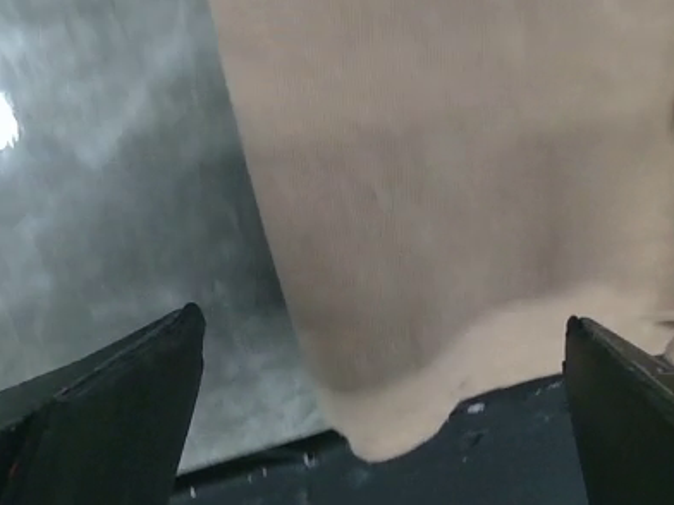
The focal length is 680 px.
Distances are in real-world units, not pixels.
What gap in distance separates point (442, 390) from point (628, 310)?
0.064m

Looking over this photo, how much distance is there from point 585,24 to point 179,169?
100mm

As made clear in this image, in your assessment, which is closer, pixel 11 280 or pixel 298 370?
pixel 11 280

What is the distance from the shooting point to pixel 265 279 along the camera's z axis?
0.550ft

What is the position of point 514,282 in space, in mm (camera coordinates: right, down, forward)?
(50, 8, 185)

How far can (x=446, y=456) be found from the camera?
0.207 metres

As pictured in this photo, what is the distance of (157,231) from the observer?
15.6 cm

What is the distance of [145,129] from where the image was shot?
5.73 inches

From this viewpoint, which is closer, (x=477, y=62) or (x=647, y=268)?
(x=477, y=62)

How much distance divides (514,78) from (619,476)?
0.307 feet

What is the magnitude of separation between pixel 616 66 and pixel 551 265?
0.056 meters

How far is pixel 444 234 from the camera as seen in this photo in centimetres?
17.2

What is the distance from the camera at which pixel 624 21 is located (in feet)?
0.513

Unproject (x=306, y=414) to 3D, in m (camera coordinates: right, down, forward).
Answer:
(-0.008, 0.045, 0.190)

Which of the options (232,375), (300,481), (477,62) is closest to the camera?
(477,62)

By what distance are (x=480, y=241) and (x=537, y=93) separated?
0.041 metres

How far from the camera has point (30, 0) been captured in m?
0.131

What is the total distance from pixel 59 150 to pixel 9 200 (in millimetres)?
15

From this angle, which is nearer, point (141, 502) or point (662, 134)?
point (141, 502)

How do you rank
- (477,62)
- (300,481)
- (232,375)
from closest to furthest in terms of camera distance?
1. (477,62)
2. (232,375)
3. (300,481)

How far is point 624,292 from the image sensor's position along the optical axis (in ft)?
0.641

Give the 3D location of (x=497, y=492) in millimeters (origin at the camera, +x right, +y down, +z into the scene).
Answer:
(53, 80, 219)

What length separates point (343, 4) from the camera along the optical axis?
142 mm
